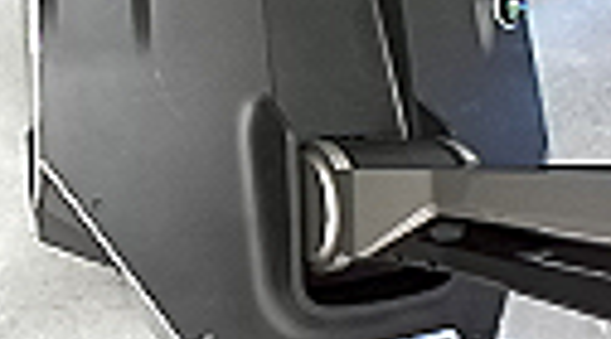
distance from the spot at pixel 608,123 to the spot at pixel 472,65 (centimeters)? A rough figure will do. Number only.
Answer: 86
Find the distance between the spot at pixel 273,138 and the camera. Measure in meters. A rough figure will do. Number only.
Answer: 0.43
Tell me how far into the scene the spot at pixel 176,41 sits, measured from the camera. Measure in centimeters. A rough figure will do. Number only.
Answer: 43
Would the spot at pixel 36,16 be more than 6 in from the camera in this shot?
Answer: Yep
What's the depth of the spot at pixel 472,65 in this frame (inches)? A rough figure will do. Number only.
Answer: 24
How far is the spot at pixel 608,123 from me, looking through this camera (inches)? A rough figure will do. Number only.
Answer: 49
